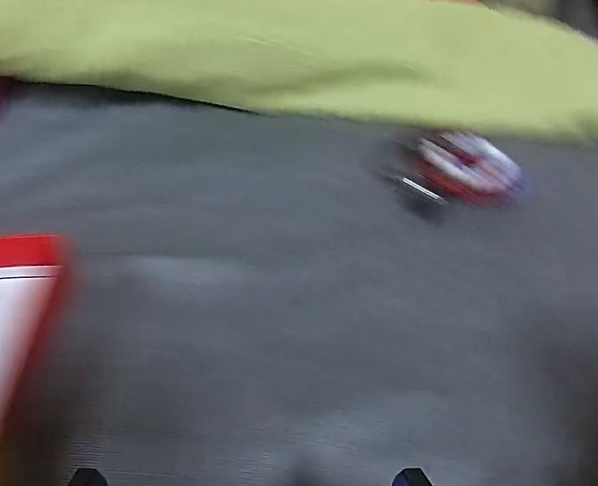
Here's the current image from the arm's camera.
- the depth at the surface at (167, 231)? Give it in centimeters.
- 29.0 cm
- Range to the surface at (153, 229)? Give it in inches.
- 11.5 in
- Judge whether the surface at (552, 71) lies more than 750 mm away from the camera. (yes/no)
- no
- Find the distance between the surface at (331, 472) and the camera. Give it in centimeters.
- 17.2 cm
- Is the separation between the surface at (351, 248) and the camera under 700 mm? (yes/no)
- yes
